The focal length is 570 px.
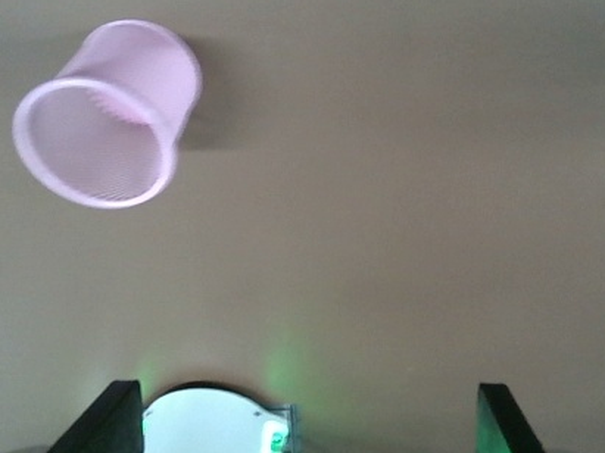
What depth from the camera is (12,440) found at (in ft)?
2.493

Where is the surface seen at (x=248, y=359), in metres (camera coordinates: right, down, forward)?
(-0.058, 0.144, 0.630)

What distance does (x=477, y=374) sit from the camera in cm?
62.9

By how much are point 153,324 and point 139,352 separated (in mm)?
53

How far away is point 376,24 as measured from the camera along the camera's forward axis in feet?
1.258

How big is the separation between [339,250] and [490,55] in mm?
217

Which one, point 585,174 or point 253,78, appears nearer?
point 253,78

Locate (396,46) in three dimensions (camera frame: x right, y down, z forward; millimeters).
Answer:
(66, -127, 393)

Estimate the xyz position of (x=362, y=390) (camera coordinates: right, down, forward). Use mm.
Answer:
(70, 187, 657)

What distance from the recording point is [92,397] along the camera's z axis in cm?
69.2

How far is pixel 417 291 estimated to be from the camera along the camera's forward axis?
0.549 meters

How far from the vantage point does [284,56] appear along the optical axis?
404 millimetres

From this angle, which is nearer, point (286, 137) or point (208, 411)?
point (286, 137)

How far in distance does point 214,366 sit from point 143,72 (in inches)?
14.81

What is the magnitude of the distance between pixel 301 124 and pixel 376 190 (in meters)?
0.087

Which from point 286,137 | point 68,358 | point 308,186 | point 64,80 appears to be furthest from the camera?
point 68,358

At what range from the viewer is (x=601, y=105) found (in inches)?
16.16

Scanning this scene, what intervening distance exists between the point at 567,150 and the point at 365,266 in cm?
20.4

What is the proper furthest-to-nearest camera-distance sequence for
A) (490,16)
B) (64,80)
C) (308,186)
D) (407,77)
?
(308,186)
(407,77)
(490,16)
(64,80)

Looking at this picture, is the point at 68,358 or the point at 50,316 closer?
the point at 50,316

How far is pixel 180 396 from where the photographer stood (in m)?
0.664

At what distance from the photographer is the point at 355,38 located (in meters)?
0.391
